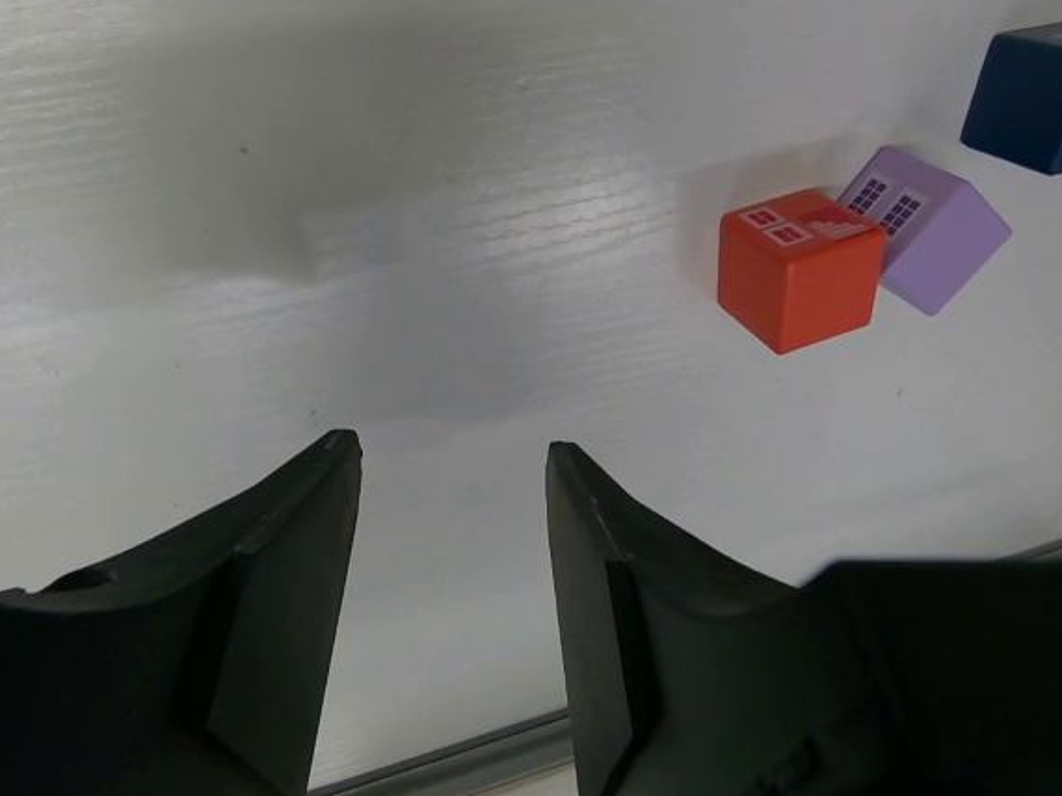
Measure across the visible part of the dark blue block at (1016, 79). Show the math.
Actual size ≈ 3.4 cm
Edge pixels: (1016, 30), (1016, 164)
Size in pixels = 164 − 30 = 134 px
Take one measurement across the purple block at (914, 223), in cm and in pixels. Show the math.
Actual size ≈ 4.2 cm
Edge pixels: (859, 172), (972, 277)
Size in pixels = √((972 − 859)² + (277 − 172)²) = 154 px
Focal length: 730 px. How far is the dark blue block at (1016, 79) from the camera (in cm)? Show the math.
Distance = focal length × actual size / size in pixels = 730 × 3.4 / 134 = 18.5 cm
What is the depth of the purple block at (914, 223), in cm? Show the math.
Distance = focal length × actual size / size in pixels = 730 × 4.2 / 154 = 19.9 cm
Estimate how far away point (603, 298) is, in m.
0.202
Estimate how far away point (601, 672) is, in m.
0.083
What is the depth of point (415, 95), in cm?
15.6
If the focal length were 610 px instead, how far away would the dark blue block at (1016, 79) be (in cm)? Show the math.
Distance = focal length × actual size / size in pixels = 610 × 3.4 / 134 = 15.5 cm
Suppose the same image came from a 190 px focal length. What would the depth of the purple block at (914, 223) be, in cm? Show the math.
Distance = focal length × actual size / size in pixels = 190 × 4.2 / 154 = 5.2 cm
